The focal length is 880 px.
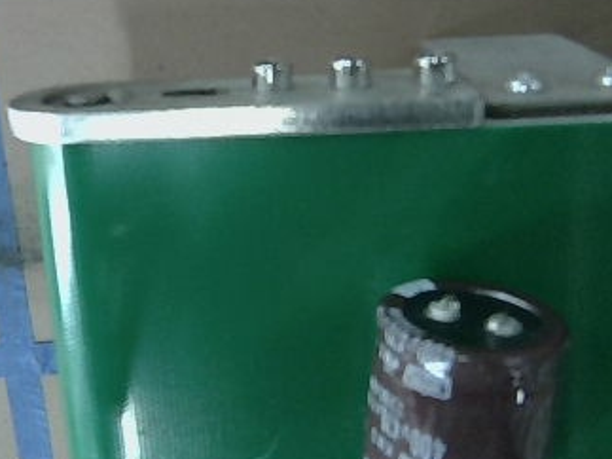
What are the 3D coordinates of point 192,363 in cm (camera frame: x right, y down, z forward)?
(-2.1, 2.5, 16.5)

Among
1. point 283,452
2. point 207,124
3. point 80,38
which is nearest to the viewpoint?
point 207,124

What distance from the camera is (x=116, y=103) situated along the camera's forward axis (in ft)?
0.501

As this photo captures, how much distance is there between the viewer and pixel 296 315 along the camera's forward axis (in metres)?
0.162

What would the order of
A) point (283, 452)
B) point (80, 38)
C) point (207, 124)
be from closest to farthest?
point (207, 124) < point (283, 452) < point (80, 38)

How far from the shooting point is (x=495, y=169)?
0.155 m

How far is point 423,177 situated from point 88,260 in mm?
61

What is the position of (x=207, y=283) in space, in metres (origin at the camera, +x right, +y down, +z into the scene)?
(-0.018, 0.010, 0.159)

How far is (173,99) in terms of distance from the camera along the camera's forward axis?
0.154m

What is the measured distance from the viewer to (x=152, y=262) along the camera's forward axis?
157 mm

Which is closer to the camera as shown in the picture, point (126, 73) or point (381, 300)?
point (381, 300)

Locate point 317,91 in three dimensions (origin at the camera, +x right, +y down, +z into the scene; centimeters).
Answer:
(0.2, -2.4, 15.5)

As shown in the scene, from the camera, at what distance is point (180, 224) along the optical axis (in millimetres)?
155

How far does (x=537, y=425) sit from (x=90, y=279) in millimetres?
81

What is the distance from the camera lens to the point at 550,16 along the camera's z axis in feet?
0.708

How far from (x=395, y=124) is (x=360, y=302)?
0.112 ft

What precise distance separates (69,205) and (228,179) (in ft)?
0.094

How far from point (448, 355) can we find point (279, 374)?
38 mm

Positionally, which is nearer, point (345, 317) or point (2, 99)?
point (345, 317)

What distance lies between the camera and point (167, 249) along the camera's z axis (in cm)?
15.6

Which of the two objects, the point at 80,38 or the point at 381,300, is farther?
the point at 80,38

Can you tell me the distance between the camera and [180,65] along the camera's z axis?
21.5 centimetres

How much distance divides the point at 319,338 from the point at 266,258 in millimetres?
19
